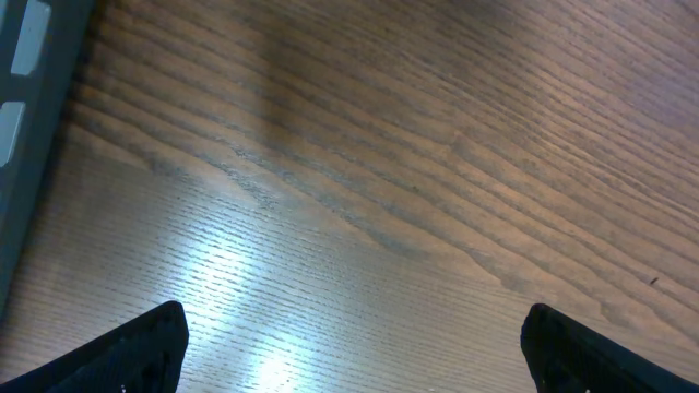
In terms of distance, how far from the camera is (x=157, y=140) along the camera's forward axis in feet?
0.60

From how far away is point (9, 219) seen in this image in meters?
0.15

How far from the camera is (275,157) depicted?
0.19 meters

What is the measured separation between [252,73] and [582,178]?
20.9 cm

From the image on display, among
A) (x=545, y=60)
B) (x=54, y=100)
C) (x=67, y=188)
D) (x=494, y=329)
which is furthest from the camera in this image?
(x=494, y=329)

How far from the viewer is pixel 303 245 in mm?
206

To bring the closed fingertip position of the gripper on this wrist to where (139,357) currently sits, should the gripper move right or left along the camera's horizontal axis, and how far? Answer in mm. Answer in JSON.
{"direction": "left", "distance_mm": 48}

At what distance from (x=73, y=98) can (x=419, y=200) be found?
0.19m

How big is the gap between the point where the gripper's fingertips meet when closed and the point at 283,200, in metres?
0.12

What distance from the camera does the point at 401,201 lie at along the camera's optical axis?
21.0 cm

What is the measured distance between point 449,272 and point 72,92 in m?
0.23

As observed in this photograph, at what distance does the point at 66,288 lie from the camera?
0.630 ft

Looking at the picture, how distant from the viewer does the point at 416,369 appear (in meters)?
0.23

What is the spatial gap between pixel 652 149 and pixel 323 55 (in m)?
0.22

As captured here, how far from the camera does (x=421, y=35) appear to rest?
19.2 cm

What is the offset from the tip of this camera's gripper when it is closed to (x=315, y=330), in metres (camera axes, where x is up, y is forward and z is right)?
(-0.048, 0.123, -0.022)

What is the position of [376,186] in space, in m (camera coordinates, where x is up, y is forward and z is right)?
(0.006, 0.206, 0.013)

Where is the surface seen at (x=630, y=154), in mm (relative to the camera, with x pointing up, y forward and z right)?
(27, 225, 178)

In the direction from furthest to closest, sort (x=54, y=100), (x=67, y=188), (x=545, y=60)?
1. (x=545, y=60)
2. (x=67, y=188)
3. (x=54, y=100)

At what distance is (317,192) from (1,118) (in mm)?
131

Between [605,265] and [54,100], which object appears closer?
[54,100]

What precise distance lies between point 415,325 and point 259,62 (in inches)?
7.16

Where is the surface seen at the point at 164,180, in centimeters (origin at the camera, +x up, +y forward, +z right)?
(0.9, 18.8, -10.1)

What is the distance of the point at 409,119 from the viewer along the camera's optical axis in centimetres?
20.1

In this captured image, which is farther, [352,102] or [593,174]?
[593,174]

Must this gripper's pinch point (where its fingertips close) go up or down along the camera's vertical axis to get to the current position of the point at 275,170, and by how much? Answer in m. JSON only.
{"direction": "up", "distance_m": 0.048}

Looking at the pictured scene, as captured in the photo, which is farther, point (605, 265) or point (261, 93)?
point (605, 265)
